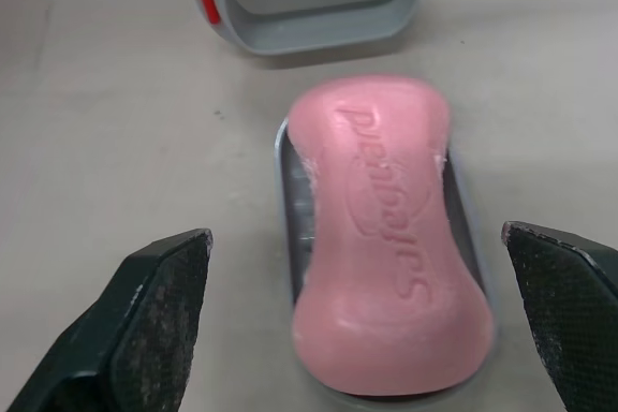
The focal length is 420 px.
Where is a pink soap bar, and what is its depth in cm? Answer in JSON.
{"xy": [393, 317], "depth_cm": 9.2}
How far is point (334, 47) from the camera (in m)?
0.16
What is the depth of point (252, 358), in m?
0.11
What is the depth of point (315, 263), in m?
0.10
